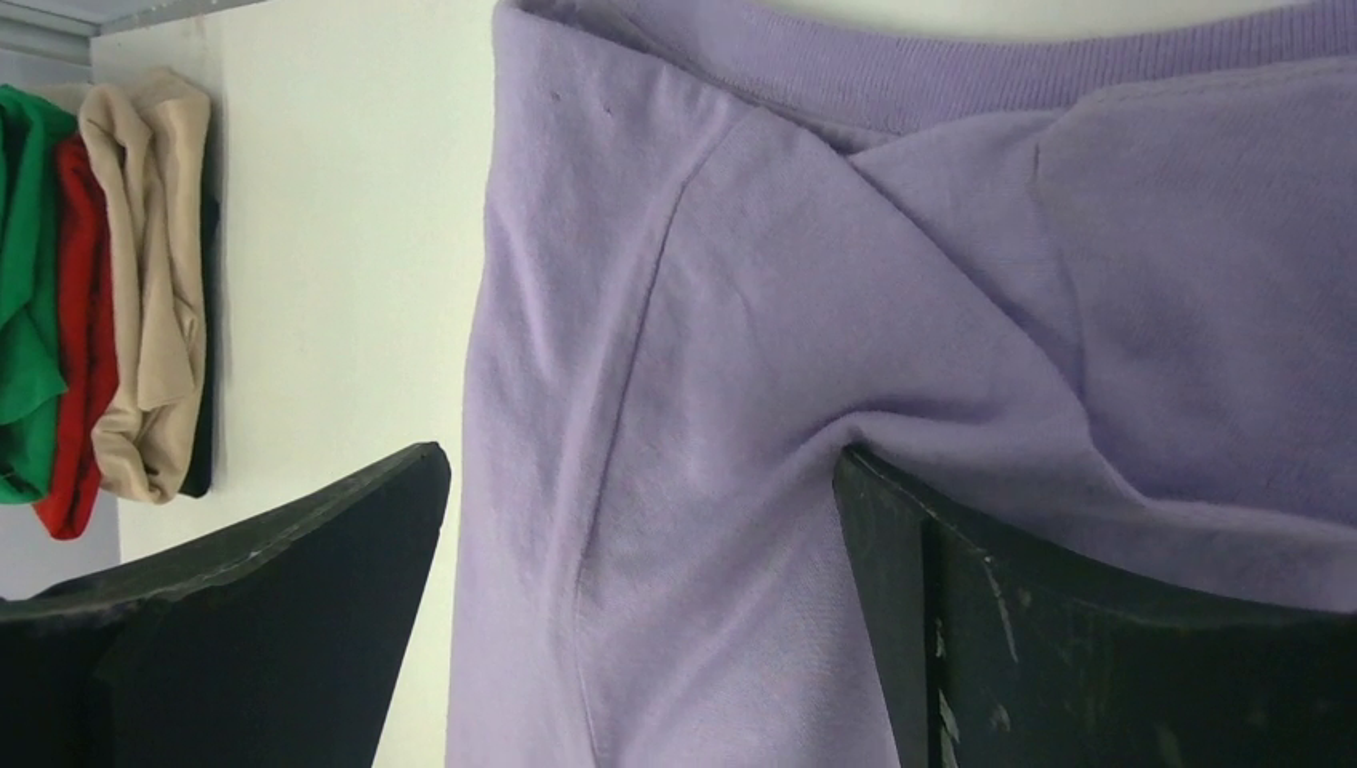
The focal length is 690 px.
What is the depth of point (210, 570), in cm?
8.0
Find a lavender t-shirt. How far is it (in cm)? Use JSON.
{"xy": [981, 256], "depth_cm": 13.3}
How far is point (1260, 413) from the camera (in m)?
0.108
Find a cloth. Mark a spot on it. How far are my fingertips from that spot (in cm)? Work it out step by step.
Where the fingertips would meet: pixel (644, 463), depth ≈ 14.9 cm
Cloth: pixel (36, 120), depth ≈ 32.4 cm
Ahead = object depth - fingertip depth = 32.4 - 14.9 = 17.5 cm
Right of the fingertips ≈ -29.6 cm
Down from the fingertips ≈ -14.1 cm
Total distance = sqrt(ahead^2 + right^2 + down^2) = sqrt(17.5^2 + (-29.6)^2 + (-14.1)^2) = 37.2 cm
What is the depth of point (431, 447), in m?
0.142
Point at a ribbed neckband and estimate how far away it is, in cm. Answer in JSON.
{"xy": [879, 80], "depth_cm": 14.3}
